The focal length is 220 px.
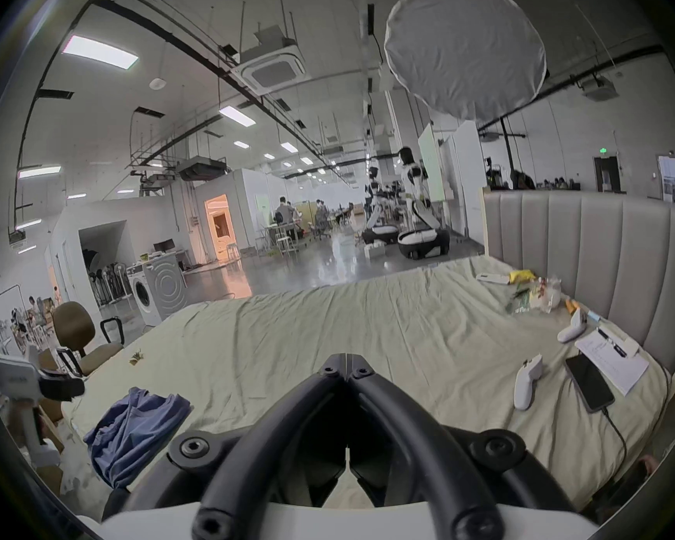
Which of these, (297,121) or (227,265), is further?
(297,121)

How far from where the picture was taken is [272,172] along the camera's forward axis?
7430mm

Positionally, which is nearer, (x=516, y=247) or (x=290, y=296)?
(x=516, y=247)

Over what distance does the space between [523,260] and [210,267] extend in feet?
23.800

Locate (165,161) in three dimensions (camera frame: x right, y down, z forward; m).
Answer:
(-5.856, -3.582, 5.356)

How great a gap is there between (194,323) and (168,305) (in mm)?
1913

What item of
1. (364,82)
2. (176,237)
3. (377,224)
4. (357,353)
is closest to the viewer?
(357,353)

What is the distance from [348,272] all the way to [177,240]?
22.624 feet

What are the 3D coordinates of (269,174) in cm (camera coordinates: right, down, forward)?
(-255.4, -349.1, 740.4)

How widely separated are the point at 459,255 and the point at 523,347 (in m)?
2.533

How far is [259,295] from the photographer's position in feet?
4.040

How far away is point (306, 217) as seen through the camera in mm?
6917

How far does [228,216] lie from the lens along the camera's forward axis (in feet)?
23.443

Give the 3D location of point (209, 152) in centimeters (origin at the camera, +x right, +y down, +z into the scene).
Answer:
(-459.6, -408.0, 624.5)

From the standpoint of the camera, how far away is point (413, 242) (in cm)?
279.3

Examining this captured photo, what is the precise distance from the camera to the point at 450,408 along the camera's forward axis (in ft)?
1.094

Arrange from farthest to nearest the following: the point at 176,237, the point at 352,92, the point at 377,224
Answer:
the point at 176,237, the point at 352,92, the point at 377,224

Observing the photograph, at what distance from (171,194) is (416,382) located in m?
8.914

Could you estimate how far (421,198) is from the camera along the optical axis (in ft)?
8.680

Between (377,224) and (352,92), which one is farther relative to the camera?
(352,92)

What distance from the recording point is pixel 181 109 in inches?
167.92

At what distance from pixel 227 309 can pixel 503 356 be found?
122.0 centimetres

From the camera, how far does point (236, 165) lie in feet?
23.193
